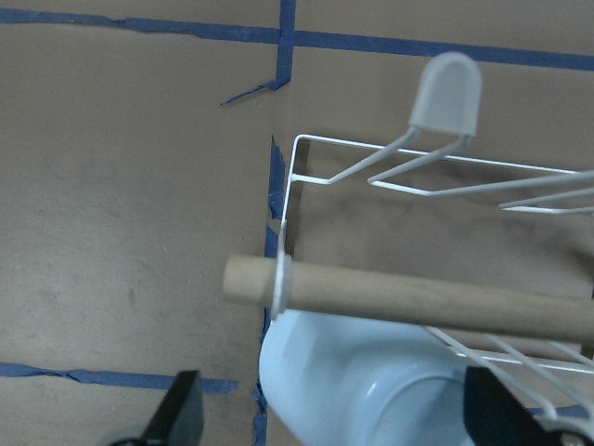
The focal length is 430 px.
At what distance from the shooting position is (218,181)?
287mm

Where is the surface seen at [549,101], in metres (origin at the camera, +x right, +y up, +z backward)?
(0.164, 0.079, -0.284)

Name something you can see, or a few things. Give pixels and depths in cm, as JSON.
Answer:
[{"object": "tan rod", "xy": [418, 297], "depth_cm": 11.6}]

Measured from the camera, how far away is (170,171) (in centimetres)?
28.7

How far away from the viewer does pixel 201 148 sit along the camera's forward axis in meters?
0.286

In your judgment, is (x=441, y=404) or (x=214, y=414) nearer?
(x=441, y=404)

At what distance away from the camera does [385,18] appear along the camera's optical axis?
281 millimetres

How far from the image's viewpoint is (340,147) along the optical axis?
0.935 ft

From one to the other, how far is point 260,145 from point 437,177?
12.0cm

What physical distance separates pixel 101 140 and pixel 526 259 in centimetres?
29.7

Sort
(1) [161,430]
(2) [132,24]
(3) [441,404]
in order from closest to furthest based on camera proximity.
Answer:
(1) [161,430] < (3) [441,404] < (2) [132,24]

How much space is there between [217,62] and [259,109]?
0.134 feet

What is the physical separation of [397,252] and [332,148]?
0.083 m

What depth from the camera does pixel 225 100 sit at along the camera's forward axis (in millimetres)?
284

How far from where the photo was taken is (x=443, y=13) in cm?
28.1

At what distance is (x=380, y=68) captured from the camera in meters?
0.283

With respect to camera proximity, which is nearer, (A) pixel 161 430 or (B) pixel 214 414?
(A) pixel 161 430

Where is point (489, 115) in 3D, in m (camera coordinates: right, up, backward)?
(0.124, 0.069, -0.285)
